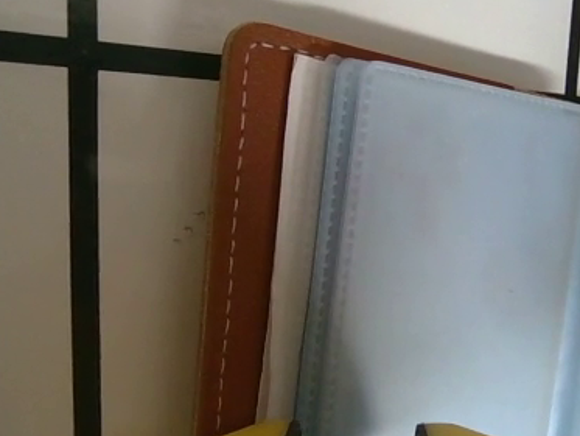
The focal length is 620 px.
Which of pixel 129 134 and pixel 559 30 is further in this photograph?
pixel 559 30

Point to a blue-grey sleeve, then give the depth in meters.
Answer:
[478,270], 0.104 meters

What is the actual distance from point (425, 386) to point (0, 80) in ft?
0.26

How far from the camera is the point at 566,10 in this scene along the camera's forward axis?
0.13 m

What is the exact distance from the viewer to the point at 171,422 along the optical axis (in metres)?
0.10

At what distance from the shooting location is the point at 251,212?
0.09 metres

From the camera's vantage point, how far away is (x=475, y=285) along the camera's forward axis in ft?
0.34

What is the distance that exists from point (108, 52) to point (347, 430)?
0.07 metres

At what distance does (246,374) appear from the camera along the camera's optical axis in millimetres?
93

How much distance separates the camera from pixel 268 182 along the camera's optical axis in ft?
0.30

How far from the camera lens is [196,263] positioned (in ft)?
0.33

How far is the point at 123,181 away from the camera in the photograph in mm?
93

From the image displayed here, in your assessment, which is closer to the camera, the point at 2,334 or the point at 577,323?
the point at 2,334

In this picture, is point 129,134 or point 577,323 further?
point 577,323

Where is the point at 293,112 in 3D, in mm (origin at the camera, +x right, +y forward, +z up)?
(1, 90, 15)

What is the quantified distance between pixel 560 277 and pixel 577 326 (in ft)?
0.04

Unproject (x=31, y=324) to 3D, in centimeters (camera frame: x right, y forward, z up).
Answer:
(-3.6, 9.0, -1.5)

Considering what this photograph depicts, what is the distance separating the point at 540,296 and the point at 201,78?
0.07 m
